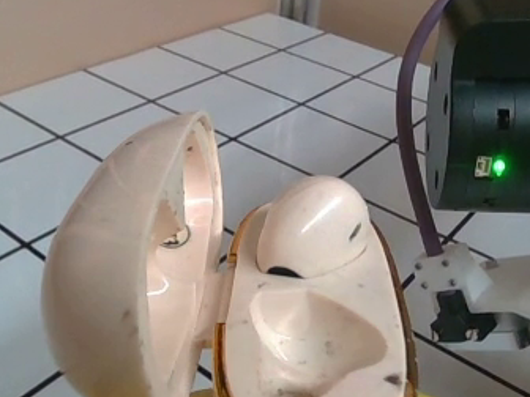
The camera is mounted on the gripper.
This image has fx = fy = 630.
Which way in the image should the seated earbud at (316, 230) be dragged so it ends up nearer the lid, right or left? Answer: left
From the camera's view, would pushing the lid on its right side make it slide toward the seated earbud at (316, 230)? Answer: no
